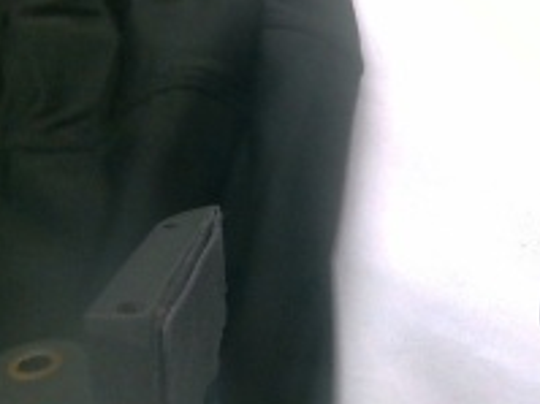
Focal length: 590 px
In this image, the depth of the surface at (343,55) is roughly 0.19m.
The camera is separated from the surface at (6,191) by 0.18m.
Measured from the camera, the surface at (313,169) is 0.17m away.
From the viewpoint of this photo, the surface at (169,77) is 0.19m away.
A string stretched from the surface at (169,77) to the surface at (85,177) would measure 0.04m.
